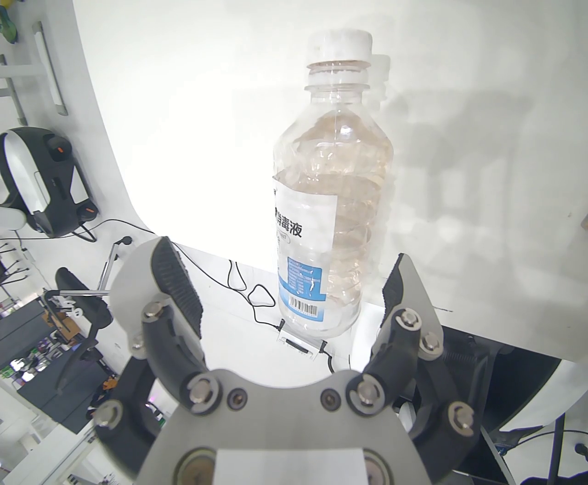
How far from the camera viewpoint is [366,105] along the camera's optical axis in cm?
13.1

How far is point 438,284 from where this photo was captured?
0.169m

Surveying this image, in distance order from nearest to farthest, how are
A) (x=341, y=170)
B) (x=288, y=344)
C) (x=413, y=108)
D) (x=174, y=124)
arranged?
(x=341, y=170) < (x=413, y=108) < (x=174, y=124) < (x=288, y=344)

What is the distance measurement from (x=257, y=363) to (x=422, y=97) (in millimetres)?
1836

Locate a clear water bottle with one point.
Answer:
[330,206]

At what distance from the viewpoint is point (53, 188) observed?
1.224 meters

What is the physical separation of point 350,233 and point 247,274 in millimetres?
1119

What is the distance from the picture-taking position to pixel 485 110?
109mm

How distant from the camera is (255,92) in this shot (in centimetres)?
15.5

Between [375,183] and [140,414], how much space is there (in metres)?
0.130

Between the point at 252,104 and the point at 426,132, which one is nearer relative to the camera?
the point at 426,132

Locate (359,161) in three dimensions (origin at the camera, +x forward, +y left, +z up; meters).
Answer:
(0.098, -0.033, 0.037)

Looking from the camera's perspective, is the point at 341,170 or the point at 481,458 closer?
the point at 341,170

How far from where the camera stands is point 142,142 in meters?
0.224

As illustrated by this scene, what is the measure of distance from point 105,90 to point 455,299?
1.256 ft

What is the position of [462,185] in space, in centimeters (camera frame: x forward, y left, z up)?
(13.1, -10.9, 3.6)

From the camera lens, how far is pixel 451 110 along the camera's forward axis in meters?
0.115

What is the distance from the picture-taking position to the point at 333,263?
0.120 meters
